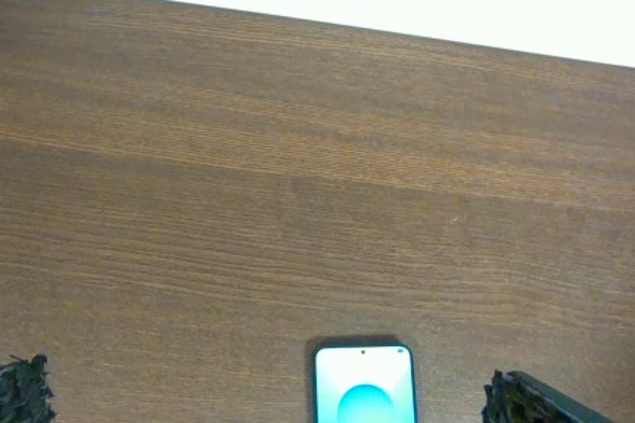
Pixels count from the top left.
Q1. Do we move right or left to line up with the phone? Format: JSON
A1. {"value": "right"}

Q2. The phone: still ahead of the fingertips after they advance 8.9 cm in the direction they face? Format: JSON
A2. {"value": true}

